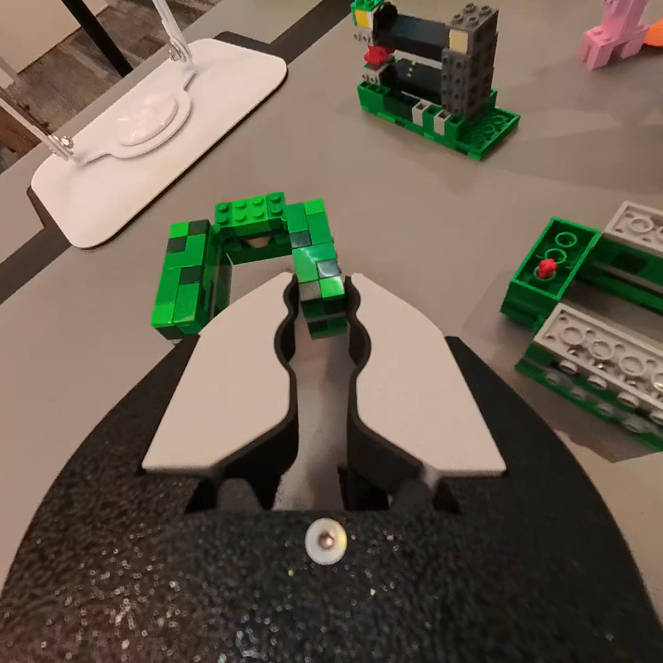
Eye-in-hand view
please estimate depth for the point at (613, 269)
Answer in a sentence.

Along the camera's viewing axis, the point at (613, 269) is 13.2 centimeters out.

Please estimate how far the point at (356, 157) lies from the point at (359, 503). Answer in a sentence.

A straight line from the point at (356, 157) to the point at (359, 503) would be 19.0 centimeters long.

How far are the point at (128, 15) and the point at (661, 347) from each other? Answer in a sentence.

The point at (128, 15) and the point at (661, 347) are 354.0 centimeters apart.

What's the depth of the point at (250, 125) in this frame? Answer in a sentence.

The range from the camera to the point at (250, 125) is 25.3 centimeters.

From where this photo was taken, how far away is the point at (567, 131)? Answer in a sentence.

Seen from the camera, the point at (567, 131) lies at a depth of 17.6 centimeters.

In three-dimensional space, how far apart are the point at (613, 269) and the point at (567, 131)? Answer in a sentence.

A straight line from the point at (613, 269) to the point at (567, 131) would be 9.6 centimeters long.

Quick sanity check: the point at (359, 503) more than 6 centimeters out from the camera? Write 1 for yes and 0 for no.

1

